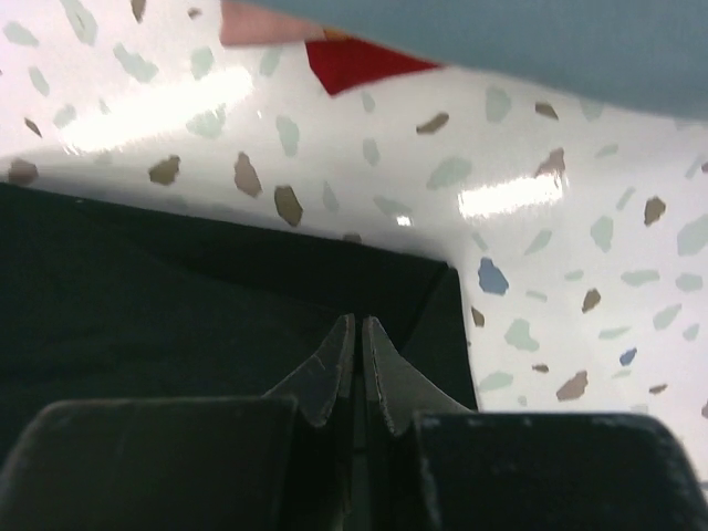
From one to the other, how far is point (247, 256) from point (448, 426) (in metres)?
0.195

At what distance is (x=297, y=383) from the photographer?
0.088 metres

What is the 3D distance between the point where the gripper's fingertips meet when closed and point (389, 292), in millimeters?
68

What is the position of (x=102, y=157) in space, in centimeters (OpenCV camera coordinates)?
(-12.4, -5.5, 20.5)

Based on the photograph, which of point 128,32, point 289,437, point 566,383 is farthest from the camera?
point 566,383

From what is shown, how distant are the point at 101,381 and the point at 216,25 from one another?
0.207 meters

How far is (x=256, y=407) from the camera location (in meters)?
0.034

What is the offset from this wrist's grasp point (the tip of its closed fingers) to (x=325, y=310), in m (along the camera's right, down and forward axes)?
(-0.018, 0.002, 0.075)

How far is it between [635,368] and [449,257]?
117mm

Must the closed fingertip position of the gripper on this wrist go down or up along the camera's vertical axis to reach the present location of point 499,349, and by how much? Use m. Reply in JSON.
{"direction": "down", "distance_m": 0.022}

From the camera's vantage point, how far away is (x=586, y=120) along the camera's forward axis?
0.570 ft

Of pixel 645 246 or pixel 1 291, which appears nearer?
pixel 645 246

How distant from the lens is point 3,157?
0.211 meters

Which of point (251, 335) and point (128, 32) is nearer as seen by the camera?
point (128, 32)

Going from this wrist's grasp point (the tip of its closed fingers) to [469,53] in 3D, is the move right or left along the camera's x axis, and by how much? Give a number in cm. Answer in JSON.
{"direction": "right", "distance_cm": 2.9}

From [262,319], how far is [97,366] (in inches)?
4.24

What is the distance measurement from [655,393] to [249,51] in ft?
0.855

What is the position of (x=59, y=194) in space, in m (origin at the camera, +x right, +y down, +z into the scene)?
(-0.153, -0.040, 0.217)

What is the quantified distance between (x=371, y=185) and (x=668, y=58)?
116 millimetres

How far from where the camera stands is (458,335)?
22.5 centimetres

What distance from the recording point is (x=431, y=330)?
22.3cm

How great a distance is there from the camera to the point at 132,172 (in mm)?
207

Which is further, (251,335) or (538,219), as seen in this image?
(251,335)

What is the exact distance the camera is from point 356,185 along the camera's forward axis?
0.647 ft

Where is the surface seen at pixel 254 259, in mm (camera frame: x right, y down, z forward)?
(-54, -6, 217)

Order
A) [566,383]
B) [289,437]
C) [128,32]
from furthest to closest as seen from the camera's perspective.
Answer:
[566,383] > [128,32] > [289,437]

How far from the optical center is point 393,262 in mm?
209
